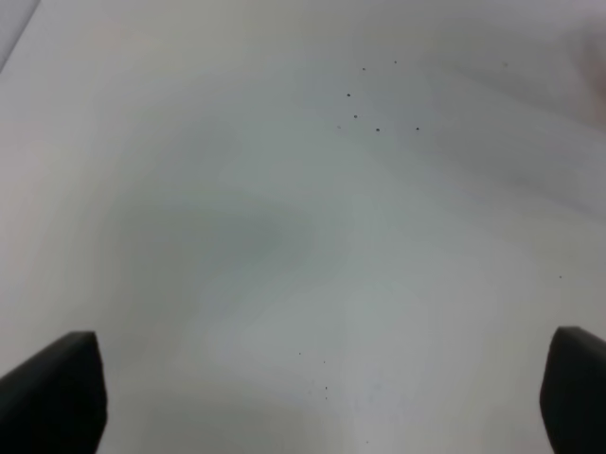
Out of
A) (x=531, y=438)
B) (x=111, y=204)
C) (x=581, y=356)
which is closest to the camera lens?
(x=581, y=356)

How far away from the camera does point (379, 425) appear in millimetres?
341

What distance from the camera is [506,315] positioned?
0.382 meters

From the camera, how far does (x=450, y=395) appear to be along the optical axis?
1.151 ft

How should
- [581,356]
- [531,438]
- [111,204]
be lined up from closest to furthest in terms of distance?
[581,356] < [531,438] < [111,204]

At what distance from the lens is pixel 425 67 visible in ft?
1.752

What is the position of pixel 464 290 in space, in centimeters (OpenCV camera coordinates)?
(10.7, 4.1, 39.4)

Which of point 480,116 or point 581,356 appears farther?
point 480,116

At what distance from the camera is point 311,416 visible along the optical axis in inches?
13.58

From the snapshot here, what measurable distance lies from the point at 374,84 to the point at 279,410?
0.307m

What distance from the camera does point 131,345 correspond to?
14.73 inches

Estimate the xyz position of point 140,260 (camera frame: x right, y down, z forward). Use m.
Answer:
(-0.121, 0.022, 0.415)

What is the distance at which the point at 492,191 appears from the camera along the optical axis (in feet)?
1.464

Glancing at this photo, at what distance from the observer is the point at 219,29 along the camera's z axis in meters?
0.563

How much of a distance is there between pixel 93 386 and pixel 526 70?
51.0cm

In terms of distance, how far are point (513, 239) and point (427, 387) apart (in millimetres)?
134

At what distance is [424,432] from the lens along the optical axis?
33.8cm

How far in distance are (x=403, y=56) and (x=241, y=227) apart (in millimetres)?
242

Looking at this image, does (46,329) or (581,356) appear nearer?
(581,356)

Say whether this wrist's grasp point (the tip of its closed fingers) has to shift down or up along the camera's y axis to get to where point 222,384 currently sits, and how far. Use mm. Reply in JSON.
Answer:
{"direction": "down", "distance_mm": 66}

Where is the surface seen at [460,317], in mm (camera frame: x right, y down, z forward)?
(101, 58, 382)

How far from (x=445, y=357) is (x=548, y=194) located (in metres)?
0.165

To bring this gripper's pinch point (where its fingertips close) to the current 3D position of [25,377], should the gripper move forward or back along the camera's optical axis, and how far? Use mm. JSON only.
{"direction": "back", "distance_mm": 24}

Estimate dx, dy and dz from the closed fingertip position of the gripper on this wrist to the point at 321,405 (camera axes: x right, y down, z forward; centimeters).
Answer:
(0.4, 7.6, 22.5)

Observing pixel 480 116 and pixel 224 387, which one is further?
pixel 480 116

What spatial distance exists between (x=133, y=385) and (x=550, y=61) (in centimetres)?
45.6

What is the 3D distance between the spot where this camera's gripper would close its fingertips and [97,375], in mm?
47
